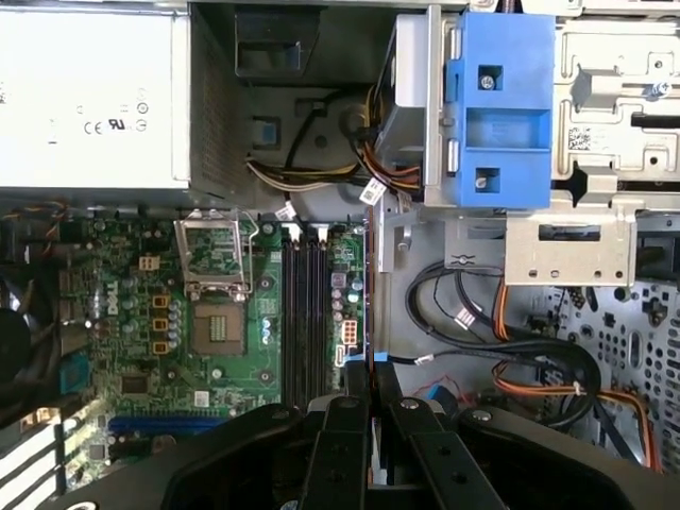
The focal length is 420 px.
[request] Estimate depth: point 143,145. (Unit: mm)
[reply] 186 millimeters
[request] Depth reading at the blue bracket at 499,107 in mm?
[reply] 177 millimeters
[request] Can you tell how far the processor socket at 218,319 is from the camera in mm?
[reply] 332 millimeters
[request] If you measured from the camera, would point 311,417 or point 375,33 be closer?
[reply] point 311,417
